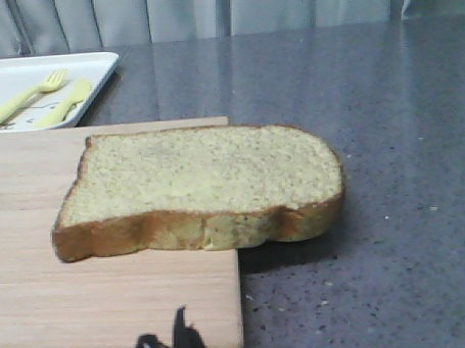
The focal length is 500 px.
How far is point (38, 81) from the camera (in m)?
0.59
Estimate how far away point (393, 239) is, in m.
0.25
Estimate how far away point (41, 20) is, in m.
0.71
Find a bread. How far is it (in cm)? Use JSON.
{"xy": [199, 186], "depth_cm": 25.4}
